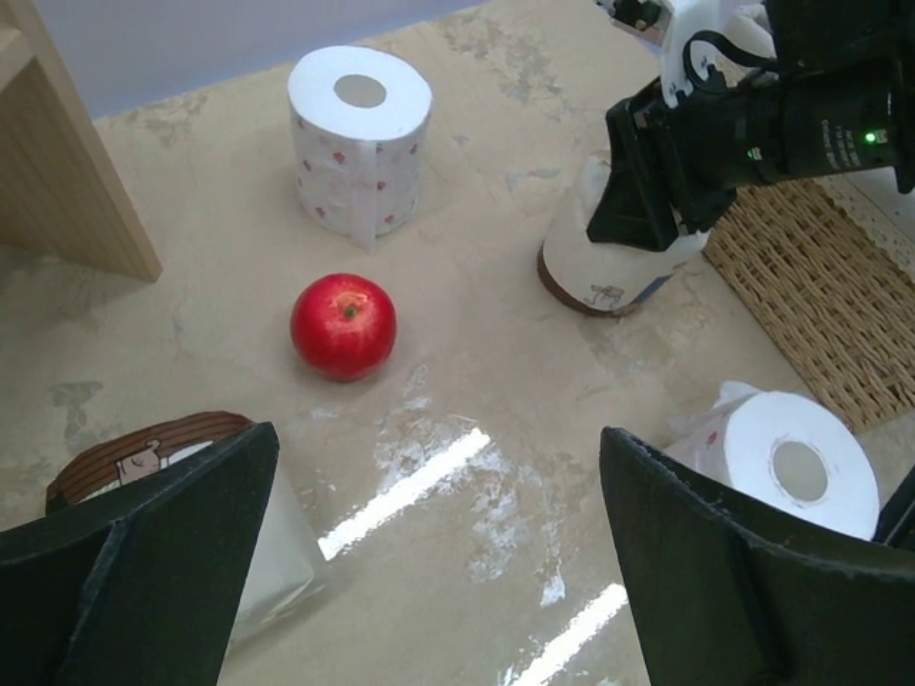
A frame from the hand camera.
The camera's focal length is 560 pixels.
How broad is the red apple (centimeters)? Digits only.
7
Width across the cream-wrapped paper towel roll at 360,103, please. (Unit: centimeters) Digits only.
10
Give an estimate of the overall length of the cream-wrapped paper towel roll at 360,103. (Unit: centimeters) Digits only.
16
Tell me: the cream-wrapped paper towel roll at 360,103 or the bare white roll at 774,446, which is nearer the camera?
bare white roll
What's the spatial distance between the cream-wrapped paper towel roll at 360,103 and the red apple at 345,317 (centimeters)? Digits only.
17
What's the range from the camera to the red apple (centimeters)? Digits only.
38
